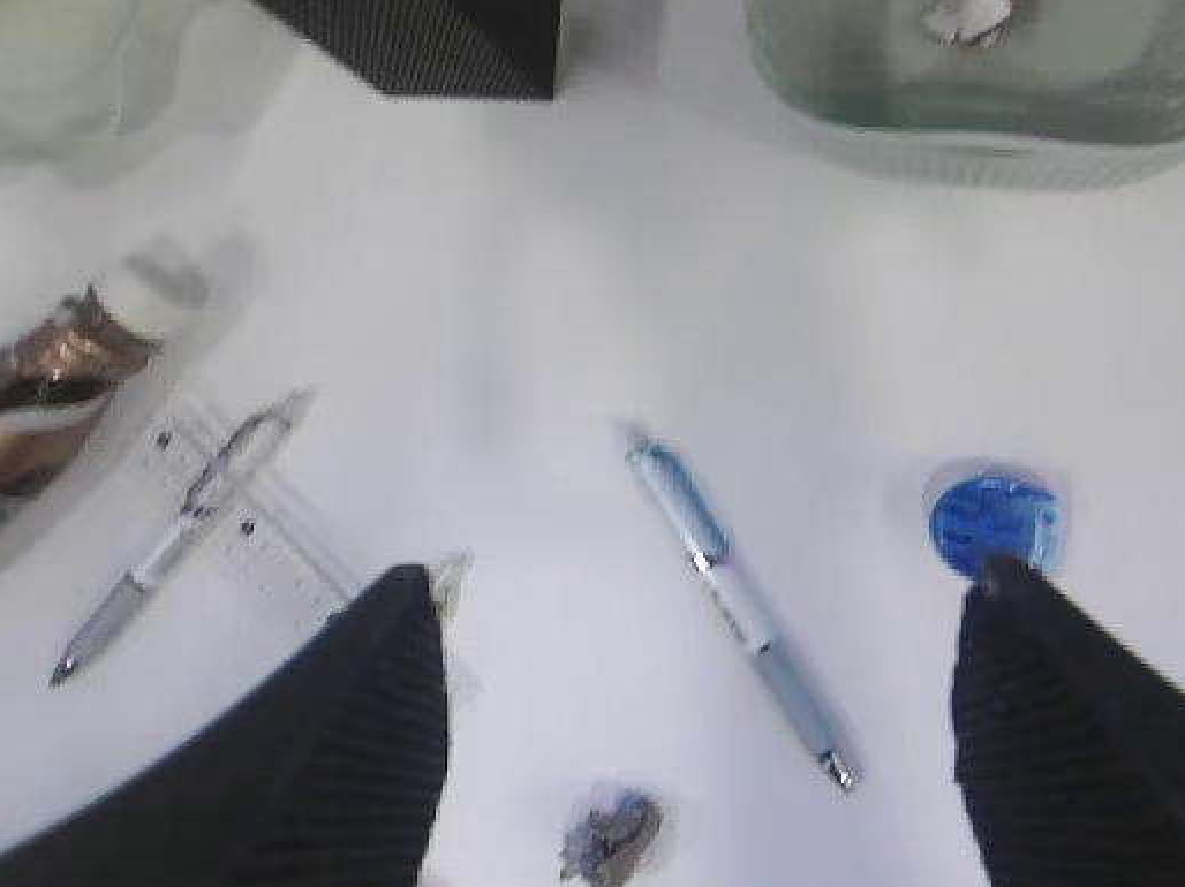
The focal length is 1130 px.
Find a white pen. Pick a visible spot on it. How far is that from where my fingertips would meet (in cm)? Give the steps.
Where the fingertips would meet: pixel (691, 591), depth ~ 12.1 cm
White pen: pixel (660, 468), depth ~ 40.5 cm
Forward = object depth - fingertip depth = 40.5 - 12.1 = 28.4 cm
Right of the fingertips ~ -1.4 cm
Down from the fingertips ~ 1.6 cm
Distance = sqrt(forward**2 + right**2 + down**2) = sqrt(28.4**2 + (-1.4)**2 + 1.6**2) = 28.5 cm
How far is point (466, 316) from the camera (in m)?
0.435
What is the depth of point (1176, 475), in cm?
38.0
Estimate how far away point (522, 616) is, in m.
0.416
